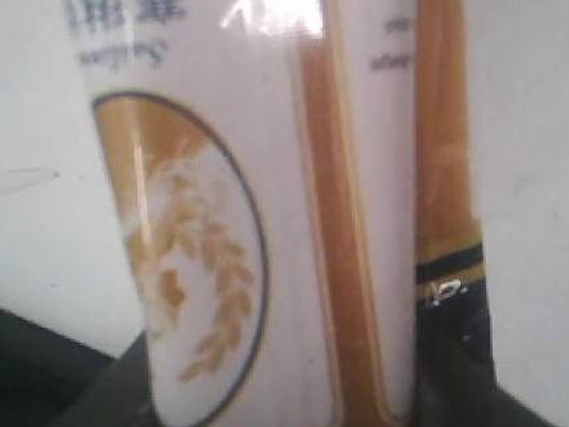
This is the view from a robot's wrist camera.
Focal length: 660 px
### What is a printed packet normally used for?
Holding a product

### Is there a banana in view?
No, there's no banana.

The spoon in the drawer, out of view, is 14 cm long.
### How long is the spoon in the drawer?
The spoon in the drawer is 14 cm long.

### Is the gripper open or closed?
The gripper can't be seen clearly enough to tell whether it's open or closed.

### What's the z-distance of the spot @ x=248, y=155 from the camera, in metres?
0.068

